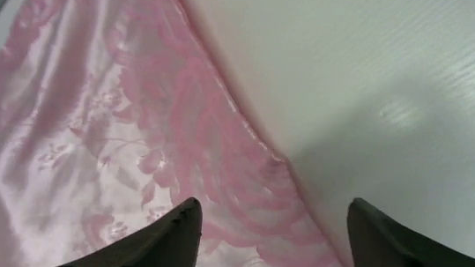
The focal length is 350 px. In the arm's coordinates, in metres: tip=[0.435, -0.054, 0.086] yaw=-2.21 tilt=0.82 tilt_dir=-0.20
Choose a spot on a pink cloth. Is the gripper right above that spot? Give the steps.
Pink cloth: pixel (125, 114)
Spot straight below the gripper: (337, 167)
Error right in the picture ~ -0.183 m
Error up in the picture ~ 0.038 m
Picture right, in the arm's axes = (cos(yaw), sin(yaw)) = (cos(-2.21), sin(-2.21)) = (-0.597, -0.803)
Picture up, in the arm's axes = (-sin(yaw), cos(yaw)) = (0.803, -0.597)
Move = error right * picture right + error up * picture up = -0.183 * (-0.597, -0.803) + 0.038 * (0.803, -0.597) = (0.140, 0.124) m
Target = tip + move = (0.435, -0.054) + (0.140, 0.124) = (0.575, 0.070) m
Distance to move = sqrt(0.140**2 + 0.124**2) = 0.187 m
Lined up (within 0.02 m)? 0.187 >= 0.02, so no
